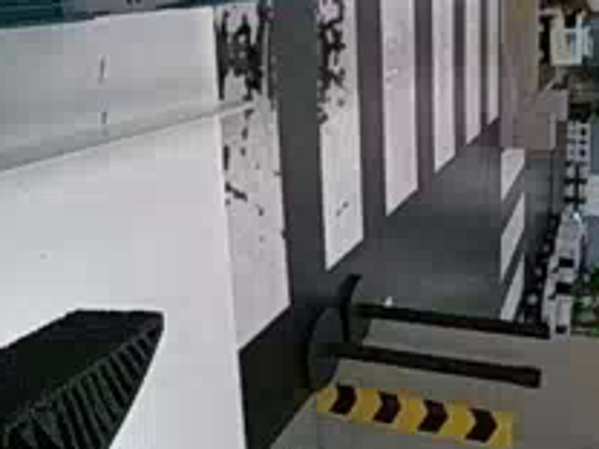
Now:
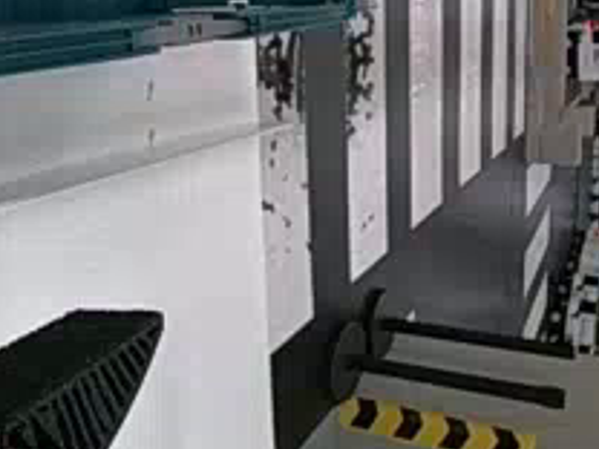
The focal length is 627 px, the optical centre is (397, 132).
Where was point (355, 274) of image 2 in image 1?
[331, 262]
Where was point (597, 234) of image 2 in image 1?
[572, 217]
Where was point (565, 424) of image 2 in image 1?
[542, 402]
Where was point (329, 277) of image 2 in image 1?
[305, 265]
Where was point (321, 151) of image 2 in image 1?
[293, 139]
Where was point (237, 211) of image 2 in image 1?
[200, 197]
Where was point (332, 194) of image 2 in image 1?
[306, 181]
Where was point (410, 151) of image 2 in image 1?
[384, 137]
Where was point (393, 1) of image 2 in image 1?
out of view
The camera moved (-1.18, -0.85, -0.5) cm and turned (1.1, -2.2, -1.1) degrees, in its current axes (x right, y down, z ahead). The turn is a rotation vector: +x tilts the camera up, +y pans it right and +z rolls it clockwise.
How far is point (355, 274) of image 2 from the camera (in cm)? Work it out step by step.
Same point in image 1: (331, 262)
Lens distortion: small
Corrected for the turn = (331, 262) rotated by (-1.1, 2.2, 1.1) degrees = (352, 273)
Disparity in x = 352 - 355 = -3 px, too small to triangulate
Depth: about 265.8 cm
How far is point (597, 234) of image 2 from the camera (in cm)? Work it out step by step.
Same point in image 1: (572, 217)
Lens distortion: small
Corrected for the turn = (572, 217) rotated by (-1.1, 2.2, 1.1) degrees = (597, 234)
Disparity in x = 597 - 597 = 0 px, too small to triangulate
Depth: about 1326.2 cm
